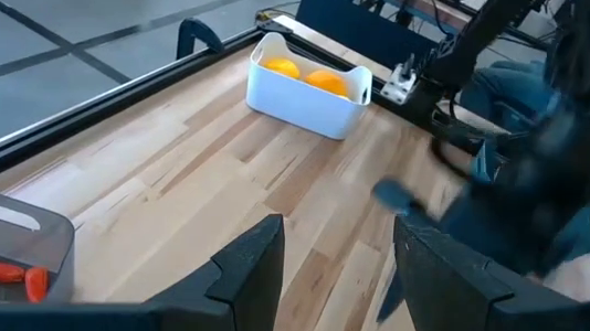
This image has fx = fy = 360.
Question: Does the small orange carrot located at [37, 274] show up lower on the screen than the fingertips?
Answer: Yes.

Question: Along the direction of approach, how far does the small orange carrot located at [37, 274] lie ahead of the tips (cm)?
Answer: 15.9 cm forward.

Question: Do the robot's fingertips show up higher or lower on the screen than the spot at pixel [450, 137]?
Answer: The robot's fingertips are lower in the picture.

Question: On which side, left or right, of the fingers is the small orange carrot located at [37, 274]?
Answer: From what I can see, left.

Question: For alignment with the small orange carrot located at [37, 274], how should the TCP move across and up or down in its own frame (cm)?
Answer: Move 24.6 cm left and 13.3 cm down.

